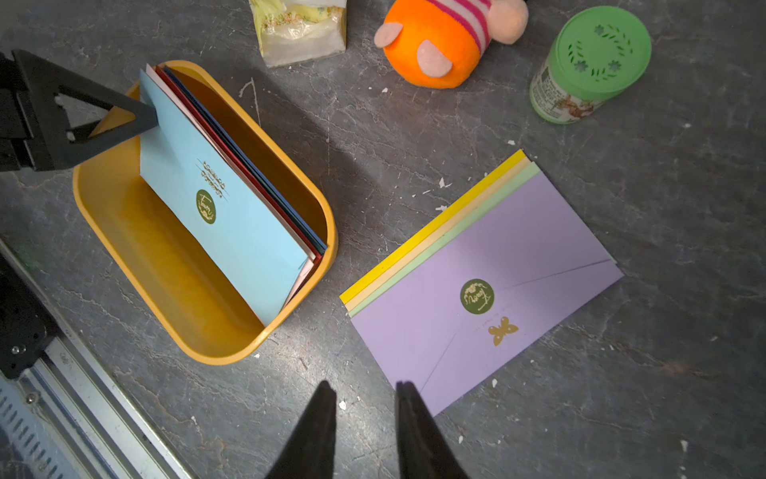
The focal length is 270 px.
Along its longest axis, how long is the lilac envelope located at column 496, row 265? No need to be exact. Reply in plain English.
About 22 centimeters, I think.
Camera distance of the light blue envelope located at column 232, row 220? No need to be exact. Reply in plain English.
23 centimeters.
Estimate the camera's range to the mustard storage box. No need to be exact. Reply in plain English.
Depth: 24 centimeters.
